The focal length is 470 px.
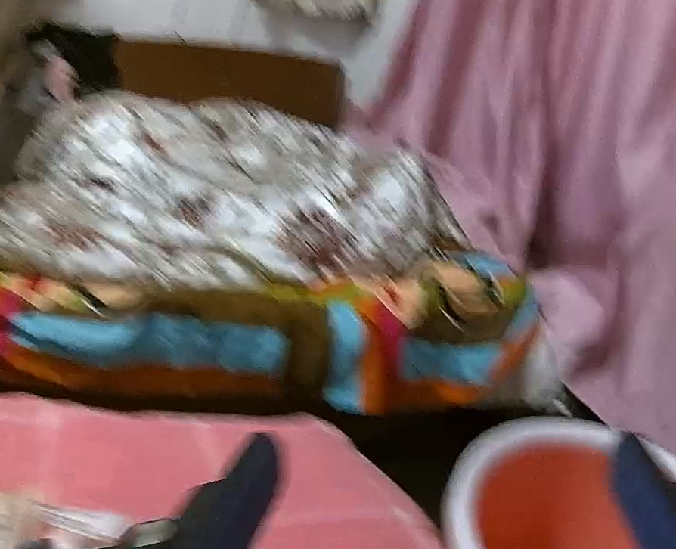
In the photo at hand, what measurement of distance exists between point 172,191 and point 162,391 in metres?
0.489

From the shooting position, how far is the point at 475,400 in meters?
0.700

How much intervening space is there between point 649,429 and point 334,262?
57.7 centimetres

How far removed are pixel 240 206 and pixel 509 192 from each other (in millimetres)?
674

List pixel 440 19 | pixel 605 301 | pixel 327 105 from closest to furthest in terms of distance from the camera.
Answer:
pixel 605 301
pixel 440 19
pixel 327 105

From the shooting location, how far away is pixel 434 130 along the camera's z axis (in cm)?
152.2

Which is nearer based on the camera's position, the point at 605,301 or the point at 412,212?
the point at 605,301

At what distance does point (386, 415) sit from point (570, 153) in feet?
2.671

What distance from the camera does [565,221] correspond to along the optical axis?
103.9 cm

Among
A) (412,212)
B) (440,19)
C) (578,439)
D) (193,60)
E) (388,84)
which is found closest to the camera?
(578,439)

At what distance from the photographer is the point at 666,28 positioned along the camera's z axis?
0.650 meters

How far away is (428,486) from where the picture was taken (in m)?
0.656

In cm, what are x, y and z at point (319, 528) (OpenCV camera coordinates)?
(-1.5, 13.4, 22.3)

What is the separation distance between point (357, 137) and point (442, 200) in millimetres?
871

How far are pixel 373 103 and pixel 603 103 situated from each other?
1178 millimetres

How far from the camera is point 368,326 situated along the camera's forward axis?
649mm

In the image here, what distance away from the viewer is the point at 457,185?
4.029ft

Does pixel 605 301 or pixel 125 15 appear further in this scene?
pixel 125 15

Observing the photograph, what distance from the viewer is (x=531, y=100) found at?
3.552 feet

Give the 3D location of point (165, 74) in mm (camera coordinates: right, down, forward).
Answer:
(-934, -1025, 2138)

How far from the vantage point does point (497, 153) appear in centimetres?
117.8

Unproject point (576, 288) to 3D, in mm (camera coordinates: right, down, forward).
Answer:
(386, 19, 685)

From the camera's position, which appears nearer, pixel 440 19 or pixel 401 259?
pixel 401 259
